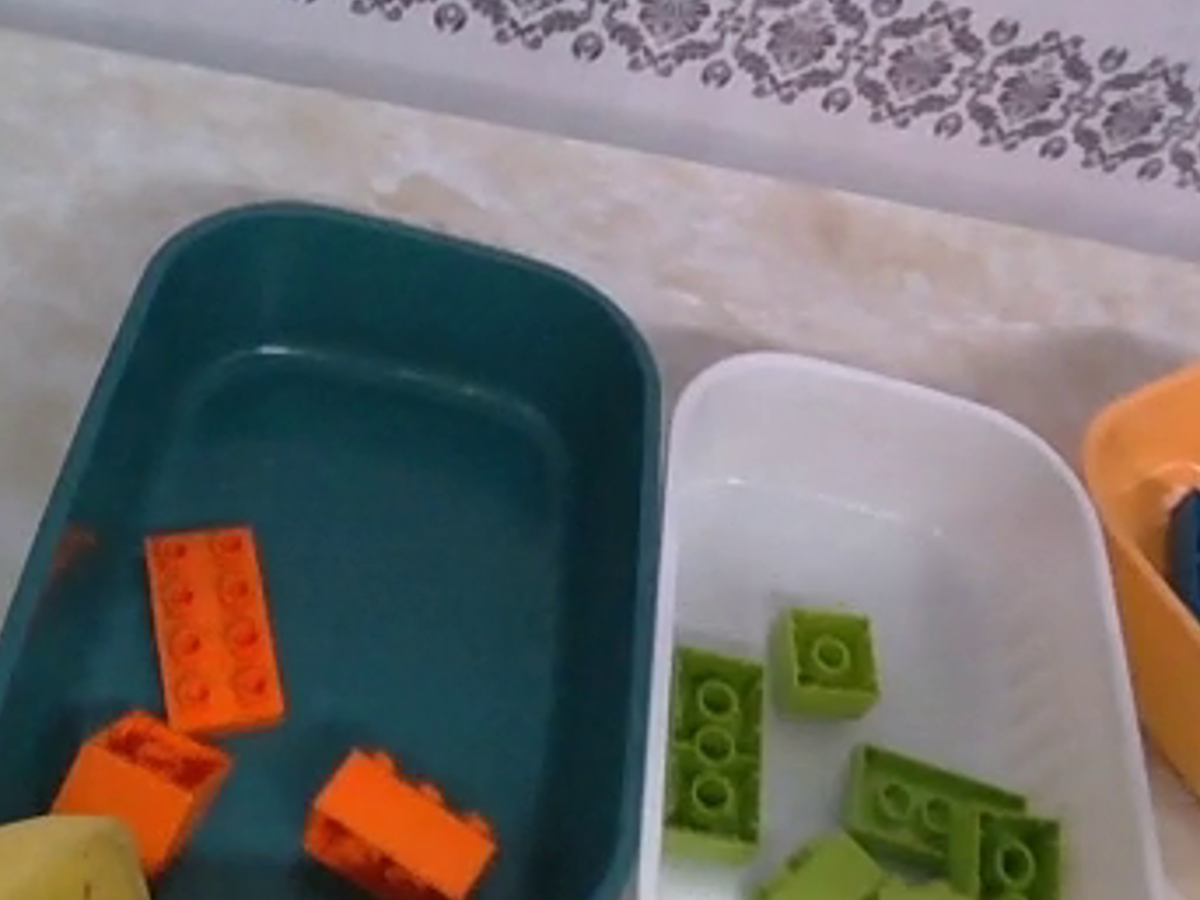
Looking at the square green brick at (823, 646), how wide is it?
36 mm

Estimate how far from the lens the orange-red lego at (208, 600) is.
412 mm

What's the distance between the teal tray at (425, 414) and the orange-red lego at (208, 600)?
109 mm

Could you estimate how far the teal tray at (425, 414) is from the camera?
496 mm

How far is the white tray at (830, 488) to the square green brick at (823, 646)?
75 mm

